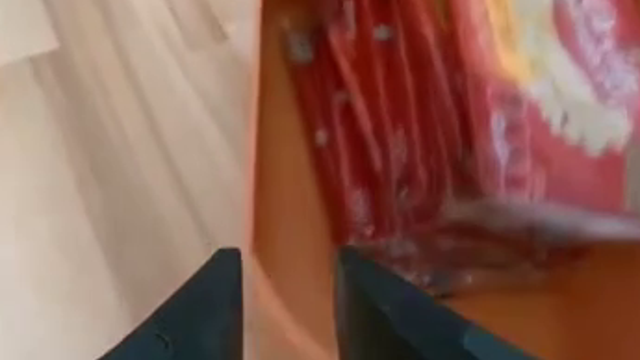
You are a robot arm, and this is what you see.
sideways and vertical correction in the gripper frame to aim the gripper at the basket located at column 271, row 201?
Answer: Right: 8 millimeters; down: 70 millimeters.
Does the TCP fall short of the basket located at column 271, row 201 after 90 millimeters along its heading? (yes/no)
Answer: Yes.
